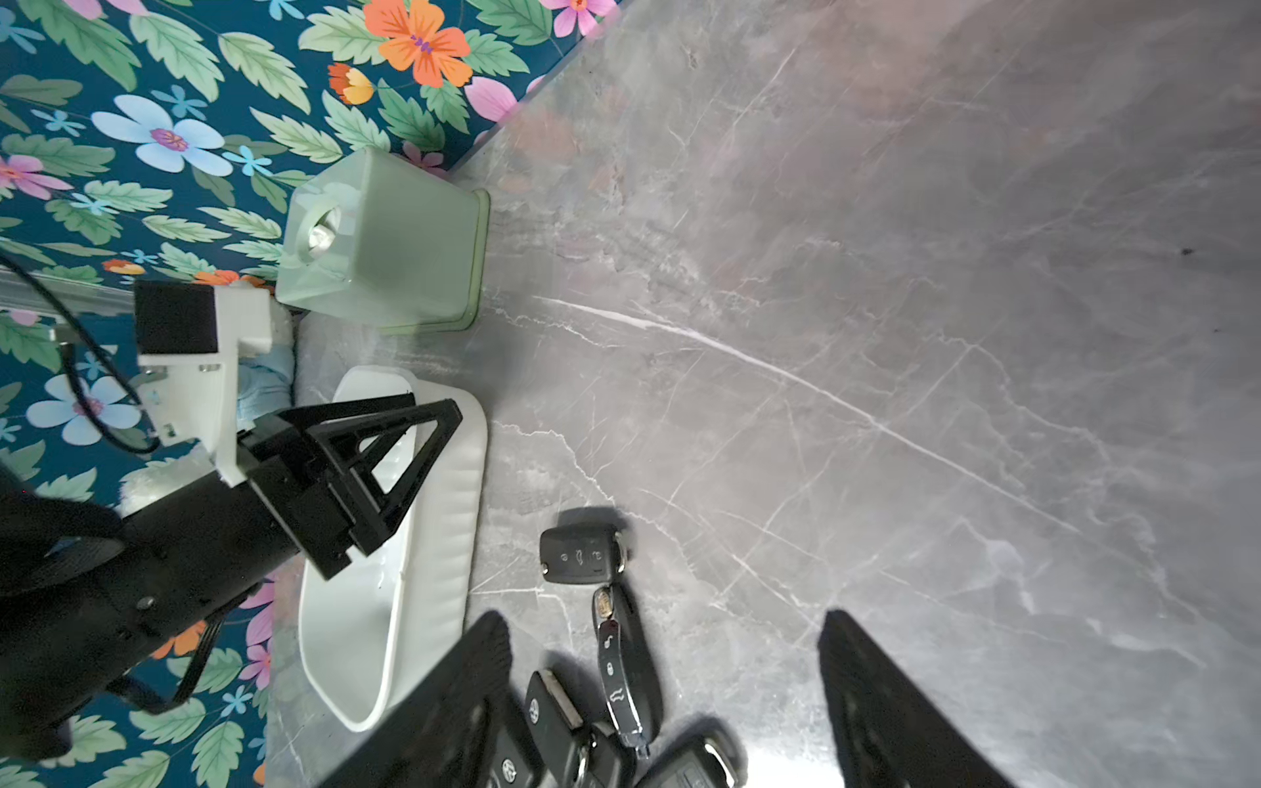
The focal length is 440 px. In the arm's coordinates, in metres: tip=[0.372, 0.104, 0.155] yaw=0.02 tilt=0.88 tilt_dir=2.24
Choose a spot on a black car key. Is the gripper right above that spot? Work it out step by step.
Black car key: at (580, 551)
Going straight down, the gripper lands at: (831, 552)
Gap right in the image ~ -0.146 m
Gap up in the image ~ -0.010 m
Image right, in the arm's axes = (cos(yaw), sin(yaw)) = (cos(0.02), sin(0.02)) = (1.000, 0.020)
Image up, in the arm's axes = (-sin(yaw), cos(yaw)) = (-0.020, 1.000)
Move = gap right * image right + gap up * image up = -0.146 * (1.000, 0.020) + (-0.010) * (-0.020, 1.000) = (-0.146, -0.013) m
Target = tip + move = (0.372, 0.104) + (-0.146, -0.013) = (0.226, 0.091) m
Distance to move = sqrt((-0.146)**2 + (-0.013)**2) = 0.147 m
Lined up (within 0.02 m)? 0.147 >= 0.02, so no
